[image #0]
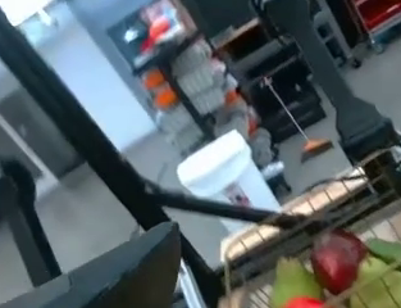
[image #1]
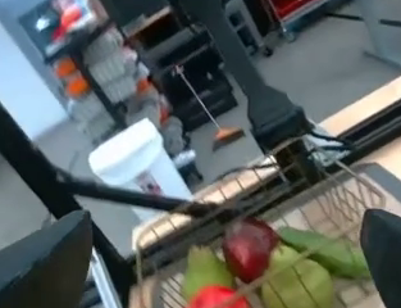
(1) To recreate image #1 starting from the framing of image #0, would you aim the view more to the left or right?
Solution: Right
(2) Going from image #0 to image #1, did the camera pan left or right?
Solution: Right
